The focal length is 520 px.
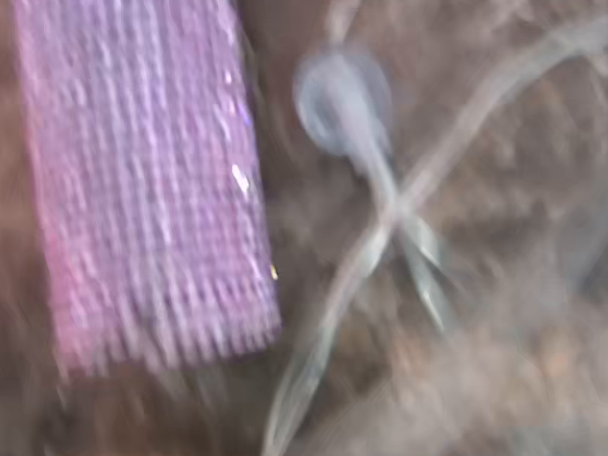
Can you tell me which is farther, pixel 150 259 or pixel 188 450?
pixel 188 450

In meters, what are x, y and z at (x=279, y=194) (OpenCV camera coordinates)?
(-0.005, -0.006, 0.105)

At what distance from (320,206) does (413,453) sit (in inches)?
1.82

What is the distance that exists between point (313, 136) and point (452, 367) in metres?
0.049

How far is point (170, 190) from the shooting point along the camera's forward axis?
76mm

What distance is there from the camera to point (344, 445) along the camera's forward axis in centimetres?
9.7

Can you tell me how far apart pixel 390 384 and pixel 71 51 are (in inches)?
2.99

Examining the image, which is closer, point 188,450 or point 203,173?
point 203,173

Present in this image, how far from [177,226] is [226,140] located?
1.6cm

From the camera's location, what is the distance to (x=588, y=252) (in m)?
0.097

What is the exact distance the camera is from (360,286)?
0.331 feet

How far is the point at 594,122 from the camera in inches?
3.95

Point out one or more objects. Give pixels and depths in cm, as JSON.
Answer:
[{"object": "purple sparkly strip", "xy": [136, 87], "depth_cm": 7.8}]

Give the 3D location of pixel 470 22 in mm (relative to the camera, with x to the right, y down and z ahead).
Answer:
(31, -36, 106)

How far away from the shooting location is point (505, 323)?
0.318 feet

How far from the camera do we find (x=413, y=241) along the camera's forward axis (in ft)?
0.331

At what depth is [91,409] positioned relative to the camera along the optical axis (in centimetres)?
10.3
